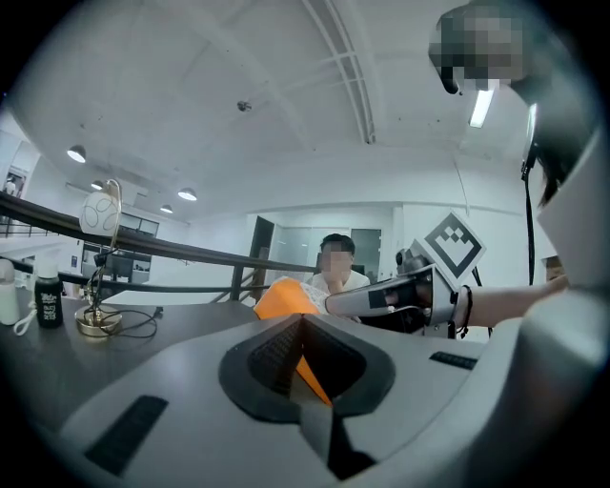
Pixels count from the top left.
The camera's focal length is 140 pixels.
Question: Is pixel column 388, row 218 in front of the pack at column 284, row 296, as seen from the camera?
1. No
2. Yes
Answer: 1

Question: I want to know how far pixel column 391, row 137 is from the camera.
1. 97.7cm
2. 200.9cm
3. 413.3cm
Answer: 2

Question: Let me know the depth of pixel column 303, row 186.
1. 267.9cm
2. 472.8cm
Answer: 1

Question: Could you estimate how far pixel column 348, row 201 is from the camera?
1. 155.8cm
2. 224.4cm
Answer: 2

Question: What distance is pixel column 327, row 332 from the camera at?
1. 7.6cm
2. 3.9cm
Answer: 1

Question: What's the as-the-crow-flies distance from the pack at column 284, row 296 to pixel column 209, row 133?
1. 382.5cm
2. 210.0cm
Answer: 1

